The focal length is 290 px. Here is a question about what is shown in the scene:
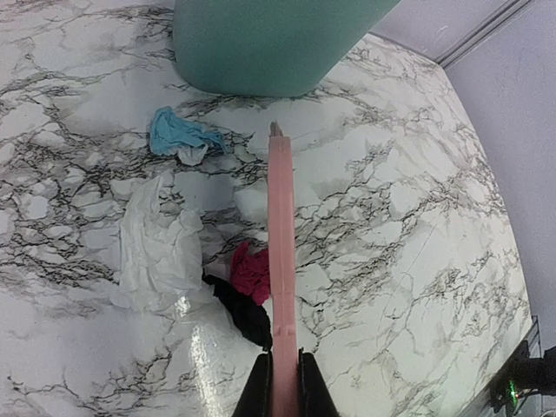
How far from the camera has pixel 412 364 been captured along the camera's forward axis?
11.79 inches

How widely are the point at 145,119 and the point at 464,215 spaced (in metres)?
0.497

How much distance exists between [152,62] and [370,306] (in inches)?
14.34

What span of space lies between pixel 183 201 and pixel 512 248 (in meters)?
0.662

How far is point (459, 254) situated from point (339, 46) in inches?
13.83

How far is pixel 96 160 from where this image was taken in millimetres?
225

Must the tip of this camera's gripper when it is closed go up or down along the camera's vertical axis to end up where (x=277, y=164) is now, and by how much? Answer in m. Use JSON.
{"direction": "up", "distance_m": 0.074}

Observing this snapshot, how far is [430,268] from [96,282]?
38.6 cm

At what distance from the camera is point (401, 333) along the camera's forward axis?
0.307 meters

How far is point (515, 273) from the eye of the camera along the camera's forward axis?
491 mm

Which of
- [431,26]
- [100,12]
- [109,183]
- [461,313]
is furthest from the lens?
[431,26]

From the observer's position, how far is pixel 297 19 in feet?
0.675

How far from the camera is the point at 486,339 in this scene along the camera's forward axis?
0.380 meters

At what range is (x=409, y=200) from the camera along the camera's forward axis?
382 mm

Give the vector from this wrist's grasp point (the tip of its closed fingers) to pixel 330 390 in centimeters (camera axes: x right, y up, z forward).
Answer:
(4.5, -11.9, 15.6)

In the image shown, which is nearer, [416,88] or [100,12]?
[100,12]

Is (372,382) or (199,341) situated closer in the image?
(199,341)

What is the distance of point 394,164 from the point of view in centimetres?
39.3

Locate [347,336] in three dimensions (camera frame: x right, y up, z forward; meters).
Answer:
(0.065, -0.125, 0.276)

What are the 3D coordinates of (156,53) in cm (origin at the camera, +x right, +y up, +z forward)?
(-14.8, 18.7, 28.5)

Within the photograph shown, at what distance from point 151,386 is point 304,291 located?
16.2 centimetres

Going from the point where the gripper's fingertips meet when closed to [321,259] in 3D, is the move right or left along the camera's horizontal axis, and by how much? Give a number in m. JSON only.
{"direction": "right", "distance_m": 0.037}

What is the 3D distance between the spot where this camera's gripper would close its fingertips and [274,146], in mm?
92

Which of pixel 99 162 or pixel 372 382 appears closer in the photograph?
pixel 99 162

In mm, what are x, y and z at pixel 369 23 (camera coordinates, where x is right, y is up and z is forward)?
(81, 181, 229)

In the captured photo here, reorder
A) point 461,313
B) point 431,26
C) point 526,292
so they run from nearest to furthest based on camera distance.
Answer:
point 461,313, point 526,292, point 431,26

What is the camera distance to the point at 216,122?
0.951 feet
